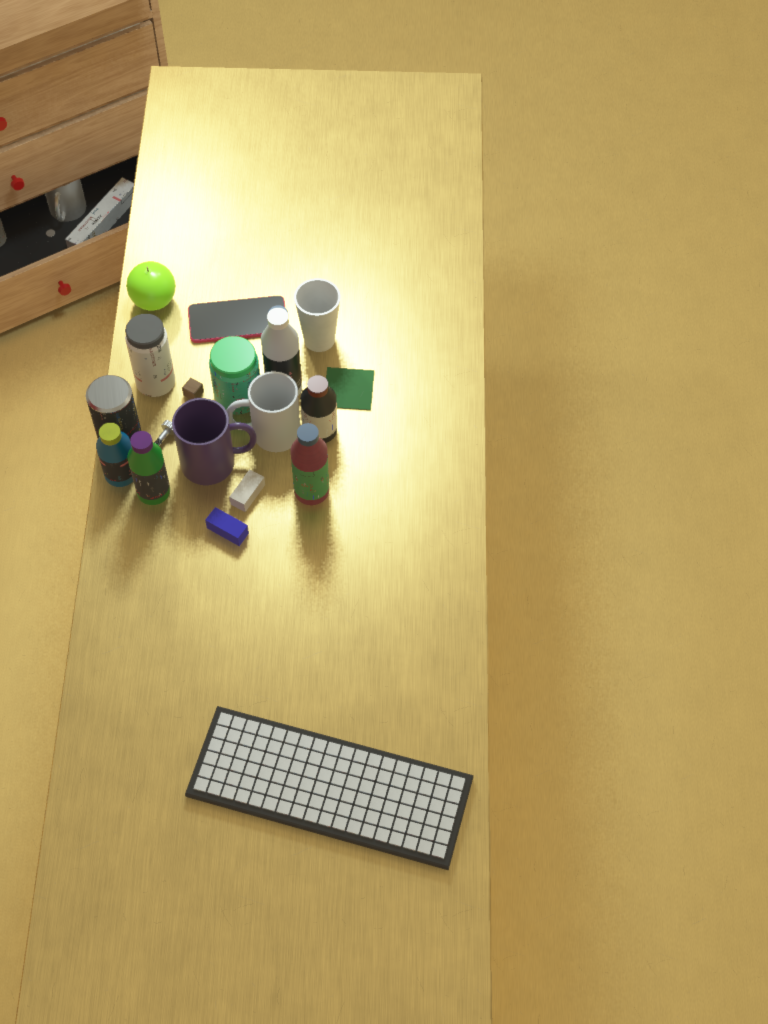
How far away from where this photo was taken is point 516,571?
2891 mm

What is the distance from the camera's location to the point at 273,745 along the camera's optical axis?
201.7 centimetres

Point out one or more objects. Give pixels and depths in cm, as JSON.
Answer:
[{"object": "mug", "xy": [204, 428], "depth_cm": 224.7}, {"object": "block", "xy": [227, 526], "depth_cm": 217.5}]

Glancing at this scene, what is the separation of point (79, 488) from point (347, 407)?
0.871 m

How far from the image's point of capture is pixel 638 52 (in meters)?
3.589

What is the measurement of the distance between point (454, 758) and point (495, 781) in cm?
67.7

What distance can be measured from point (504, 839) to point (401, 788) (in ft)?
2.277

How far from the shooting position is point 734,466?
301.2 centimetres

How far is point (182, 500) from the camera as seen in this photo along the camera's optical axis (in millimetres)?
2225

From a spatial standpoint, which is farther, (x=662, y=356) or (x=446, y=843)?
(x=662, y=356)

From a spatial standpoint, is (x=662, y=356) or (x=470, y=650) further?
(x=662, y=356)

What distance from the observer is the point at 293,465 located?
2150 millimetres

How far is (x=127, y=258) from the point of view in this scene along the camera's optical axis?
2.452 metres

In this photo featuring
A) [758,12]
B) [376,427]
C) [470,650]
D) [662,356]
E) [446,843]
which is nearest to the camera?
[446,843]

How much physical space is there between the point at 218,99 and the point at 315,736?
3.928ft

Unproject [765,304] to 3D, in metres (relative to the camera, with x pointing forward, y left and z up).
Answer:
(3.216, -0.809, 0.440)

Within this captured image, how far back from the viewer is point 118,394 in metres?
2.171

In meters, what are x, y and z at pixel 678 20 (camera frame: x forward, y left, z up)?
(3.644, -0.708, 1.182)
